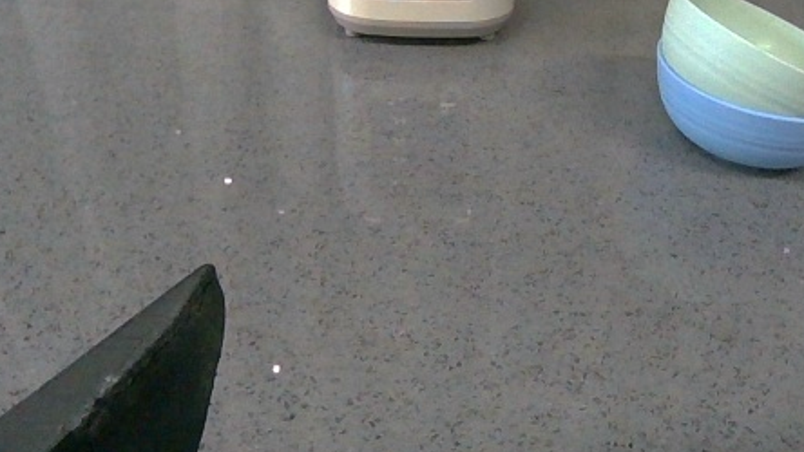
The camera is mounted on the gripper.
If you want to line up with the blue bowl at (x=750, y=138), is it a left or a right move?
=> Should be right.
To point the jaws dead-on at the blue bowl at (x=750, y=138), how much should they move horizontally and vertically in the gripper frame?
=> The gripper should go 6.4 in to the right and 5.3 in down.
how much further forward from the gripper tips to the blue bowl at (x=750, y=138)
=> Roughly 11.0 in ahead of the tips.
